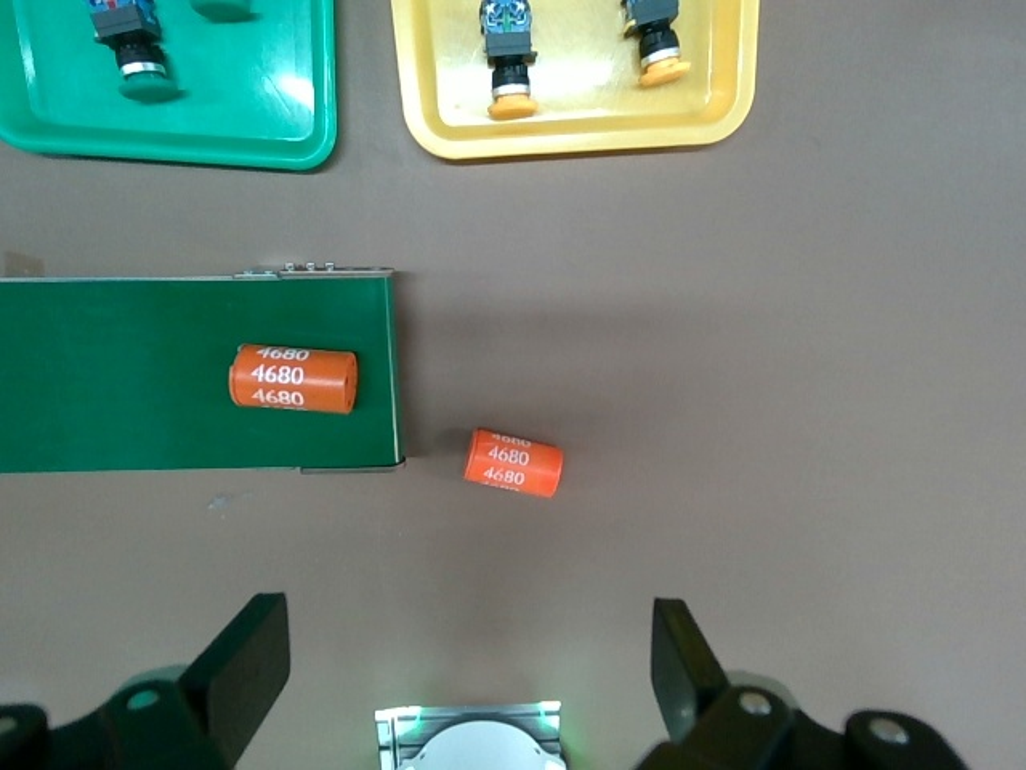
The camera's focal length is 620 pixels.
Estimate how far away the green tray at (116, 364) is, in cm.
48.7
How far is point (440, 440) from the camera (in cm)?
56.9
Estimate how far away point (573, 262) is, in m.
0.525
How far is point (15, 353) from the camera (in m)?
0.453
